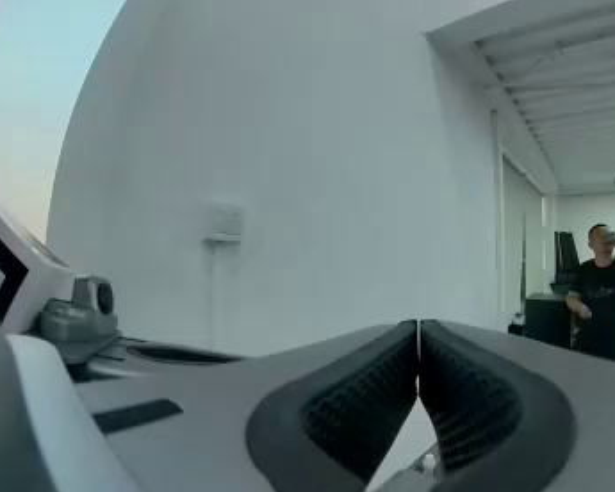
> What's the camera depth reading for the spot at pixel (416, 435), in millimeters? Return JSON.
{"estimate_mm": 1158}
> Is the spot at pixel (434, 131) or is the spot at pixel (312, 113) the farther one from the camera? Return JSON.
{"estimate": "spot at pixel (434, 131)"}
> Roughly how much farther back than the spot at pixel (585, 339) is the spot at pixel (537, 298), in millimeters? Return JSON.
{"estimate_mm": 536}
> How much distance lies between the spot at pixel (416, 435) and the spot at pixel (501, 84), point to point, in millimeters? Return JSON.
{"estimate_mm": 2312}
> Order the spot at pixel (389, 309) and the spot at pixel (501, 84) by distance to the camera: which is closest? Return JSON.
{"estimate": "spot at pixel (389, 309)"}
> Please compute the straight-line distance between the spot at pixel (585, 339) and the spot at pixel (312, 113). (in millimeters) Return JSON.
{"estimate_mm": 2198}
